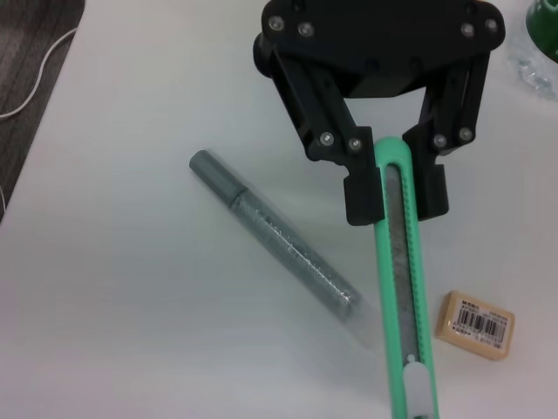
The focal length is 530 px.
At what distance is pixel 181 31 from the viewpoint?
31.4 centimetres

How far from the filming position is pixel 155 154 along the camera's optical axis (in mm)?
279

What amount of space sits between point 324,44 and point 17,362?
18.7cm

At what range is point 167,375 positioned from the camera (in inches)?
9.24

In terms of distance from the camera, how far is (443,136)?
16.5 cm

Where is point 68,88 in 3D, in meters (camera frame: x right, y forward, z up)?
(-0.118, 0.291, 0.067)

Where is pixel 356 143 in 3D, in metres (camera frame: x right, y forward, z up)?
(0.022, 0.159, 0.020)

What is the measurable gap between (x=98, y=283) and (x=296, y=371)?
10.1 cm

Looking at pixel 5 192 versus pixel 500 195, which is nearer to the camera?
pixel 500 195

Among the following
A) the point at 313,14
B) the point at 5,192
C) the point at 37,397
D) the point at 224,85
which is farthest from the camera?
the point at 5,192

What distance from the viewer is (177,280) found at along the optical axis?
25.2 centimetres

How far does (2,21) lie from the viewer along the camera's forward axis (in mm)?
1247

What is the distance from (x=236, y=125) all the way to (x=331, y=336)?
124 mm

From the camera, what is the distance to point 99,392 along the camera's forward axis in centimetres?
22.9

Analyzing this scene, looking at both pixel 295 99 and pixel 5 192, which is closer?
pixel 295 99

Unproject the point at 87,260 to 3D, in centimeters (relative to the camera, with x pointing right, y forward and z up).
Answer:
(-9.3, 25.2, -2.4)

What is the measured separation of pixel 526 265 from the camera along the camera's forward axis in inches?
10.75

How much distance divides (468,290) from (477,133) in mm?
95

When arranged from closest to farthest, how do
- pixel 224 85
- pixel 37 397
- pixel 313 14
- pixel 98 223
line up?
pixel 313 14
pixel 37 397
pixel 98 223
pixel 224 85

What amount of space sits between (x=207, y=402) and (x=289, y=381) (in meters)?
0.04

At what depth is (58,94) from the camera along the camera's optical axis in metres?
0.29
